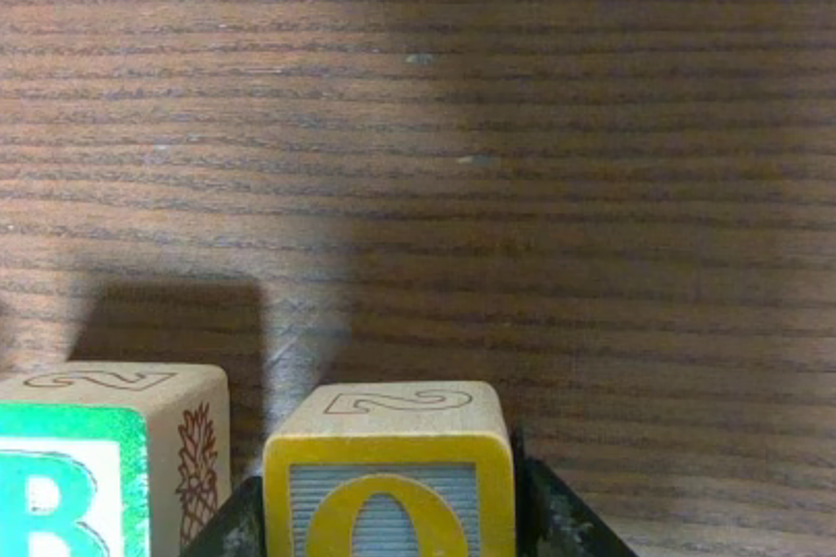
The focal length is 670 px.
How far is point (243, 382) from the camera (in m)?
0.112
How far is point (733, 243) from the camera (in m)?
0.101
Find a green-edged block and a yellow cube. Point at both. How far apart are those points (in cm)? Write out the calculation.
Green-edged block: at (38, 464), depth ~ 8.4 cm
Yellow cube: at (387, 454), depth ~ 7.9 cm
Gap in the image plane ~ 4.4 cm
Depth gap = 8.4 - 7.9 = 0.5 cm
Straight-line distance = sqrt(gap in the image plane**2 + depth gap**2) = sqrt(4.4**2 + 0.5**2) = 4.4 cm
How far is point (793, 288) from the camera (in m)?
0.101
